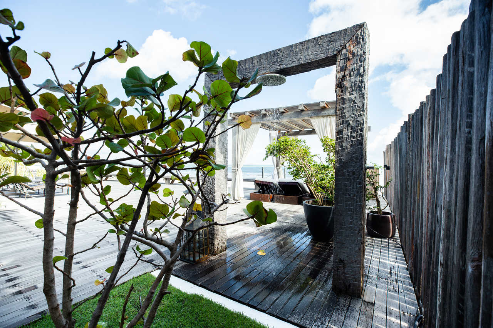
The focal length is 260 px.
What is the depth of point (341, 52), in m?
2.286
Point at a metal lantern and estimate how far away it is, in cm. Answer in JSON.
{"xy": [195, 243], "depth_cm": 303.5}
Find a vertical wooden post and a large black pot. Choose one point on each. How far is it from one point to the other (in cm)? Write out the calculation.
Vertical wooden post: at (350, 164), depth ≈ 225.6 cm
Large black pot: at (319, 220), depth ≈ 357.0 cm
Offset across the image ≈ 79.0 cm
Depth offset = 357.0 − 225.6 = 131.4 cm
Distance = √(offset across the image² + depth offset²) = √(79.0² + 131.4²) = 153.3 cm
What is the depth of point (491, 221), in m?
1.065
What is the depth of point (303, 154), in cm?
402.1
